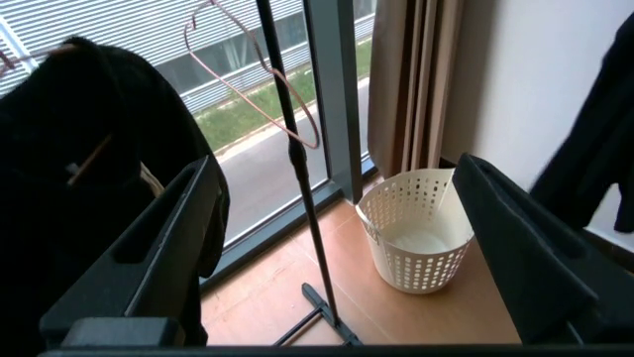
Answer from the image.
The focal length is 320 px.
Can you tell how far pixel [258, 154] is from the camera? 130.5 centimeters
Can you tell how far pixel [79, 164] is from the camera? 42.3 centimeters
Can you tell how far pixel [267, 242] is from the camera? 144.1 centimeters
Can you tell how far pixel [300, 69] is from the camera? 124.4 centimeters
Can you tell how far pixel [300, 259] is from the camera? 140.4 centimeters
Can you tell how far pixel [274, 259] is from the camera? 141.8 centimeters
